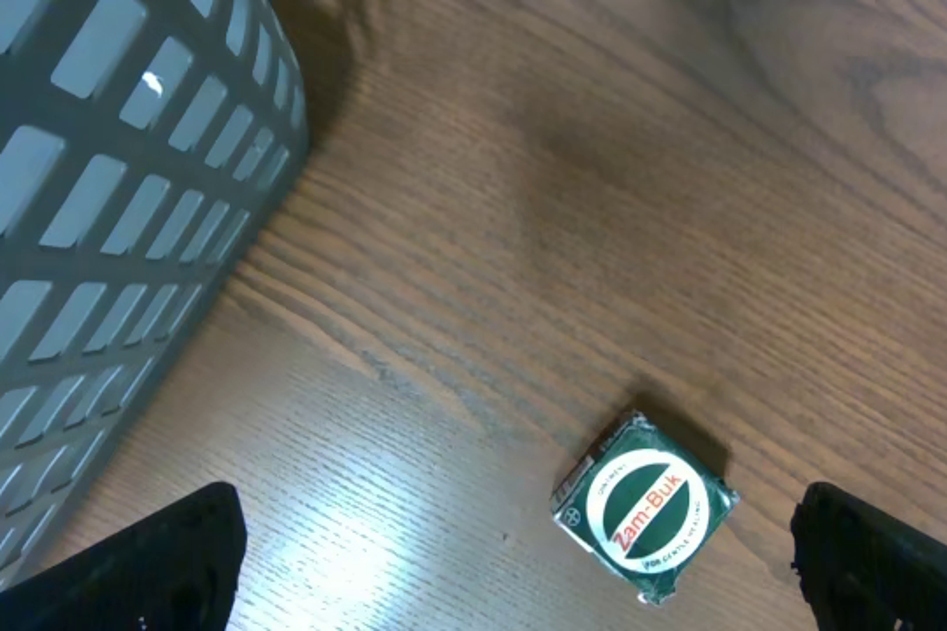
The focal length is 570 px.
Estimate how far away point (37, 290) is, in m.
0.150
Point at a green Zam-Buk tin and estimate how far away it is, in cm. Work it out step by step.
Pixel: (640, 500)
Edges: (584, 456), (696, 552)
Apparent span = √((696 − 584)² + (552 − 456)²) = 148 px
Real span ≈ 6.6 cm
Distance = focal length × real span ÷ apparent span = 570 × 6.6 ÷ 148 = 25.4 cm
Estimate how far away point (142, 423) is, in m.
0.281
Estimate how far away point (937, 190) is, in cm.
29.3
